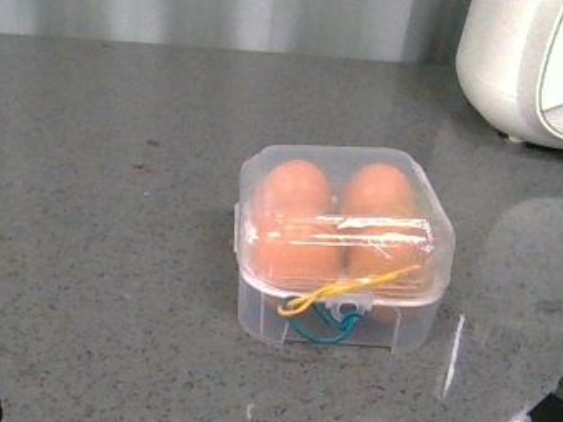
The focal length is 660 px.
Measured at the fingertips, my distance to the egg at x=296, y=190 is 23.9 centimeters.
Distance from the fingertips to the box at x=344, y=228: 20.9 centimeters.
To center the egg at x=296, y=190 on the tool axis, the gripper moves 3.5 centimeters to the right and 6.5 centimeters down.
